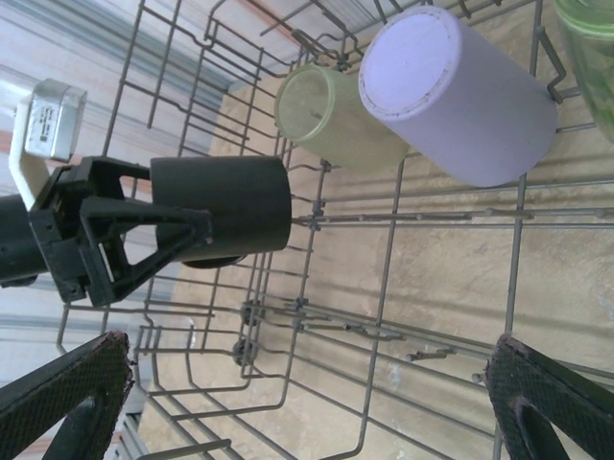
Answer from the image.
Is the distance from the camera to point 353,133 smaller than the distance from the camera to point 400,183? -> yes
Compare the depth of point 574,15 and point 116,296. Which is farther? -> point 116,296
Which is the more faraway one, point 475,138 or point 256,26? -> point 256,26
